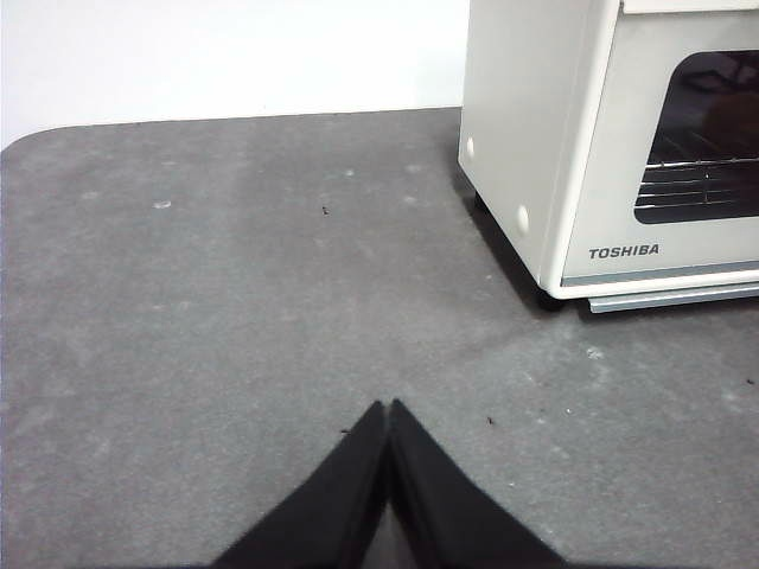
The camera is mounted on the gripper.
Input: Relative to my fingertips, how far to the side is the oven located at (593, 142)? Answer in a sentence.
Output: The side-to-side move that centers the gripper on the oven located at (593, 142) is 10.0 cm to the right.
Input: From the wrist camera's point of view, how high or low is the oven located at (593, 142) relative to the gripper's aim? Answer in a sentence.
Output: The vertical component of the oven located at (593, 142)'s offset from the gripper axis, in the wrist image, is 4.3 cm up.
